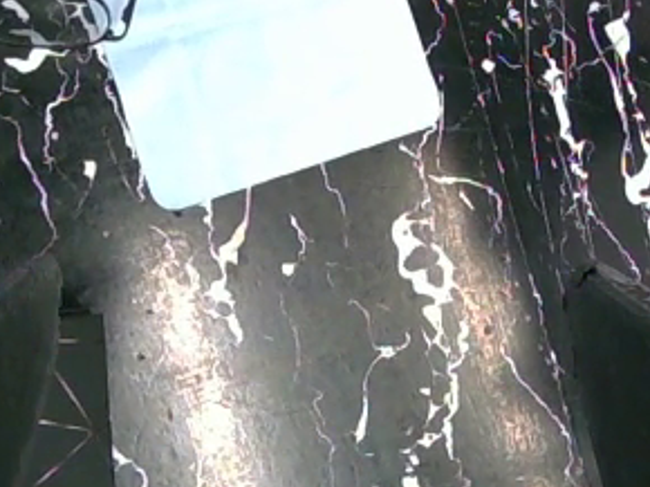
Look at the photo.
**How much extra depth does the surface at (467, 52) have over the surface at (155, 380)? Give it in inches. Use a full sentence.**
The surface at (467, 52) is more remote from the camera than the surface at (155, 380) by 2.1 inches.

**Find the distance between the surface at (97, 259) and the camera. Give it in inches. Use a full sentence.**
The surface at (97, 259) has a depth from the camera of 13.4 inches.

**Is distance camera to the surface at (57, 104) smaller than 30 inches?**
yes

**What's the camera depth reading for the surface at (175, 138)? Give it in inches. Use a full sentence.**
The depth at the surface at (175, 138) is 13.9 inches.

